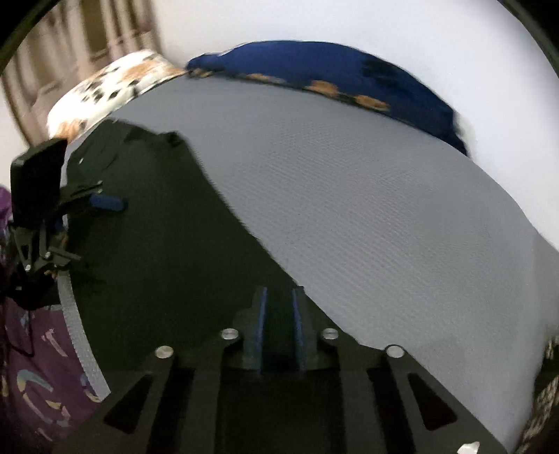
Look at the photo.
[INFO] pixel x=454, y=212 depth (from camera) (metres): 0.198
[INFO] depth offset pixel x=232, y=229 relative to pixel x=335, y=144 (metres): -0.099
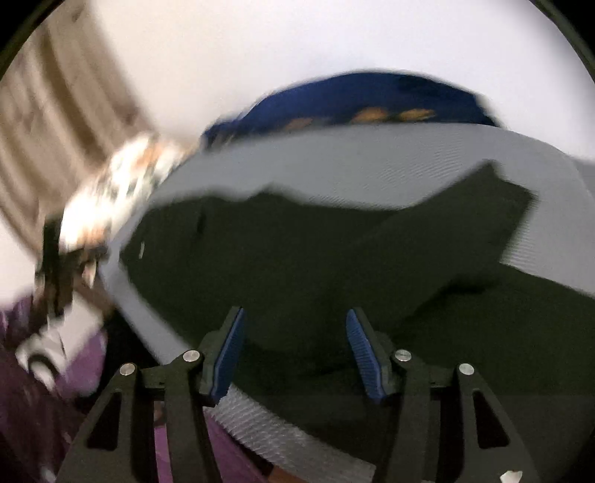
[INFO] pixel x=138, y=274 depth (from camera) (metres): 0.330
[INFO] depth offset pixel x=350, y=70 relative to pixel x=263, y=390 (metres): 0.260
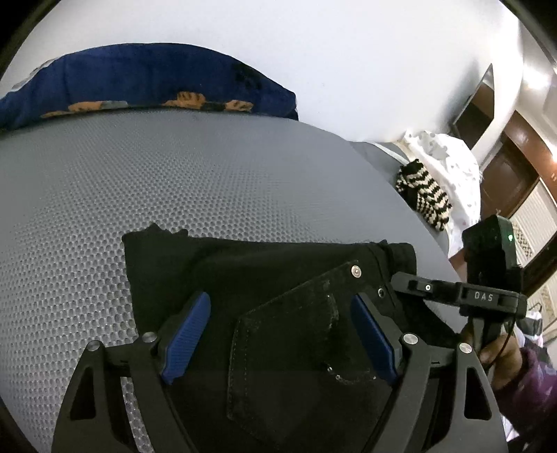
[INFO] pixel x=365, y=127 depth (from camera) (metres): 0.678
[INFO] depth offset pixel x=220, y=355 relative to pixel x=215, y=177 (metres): -0.118
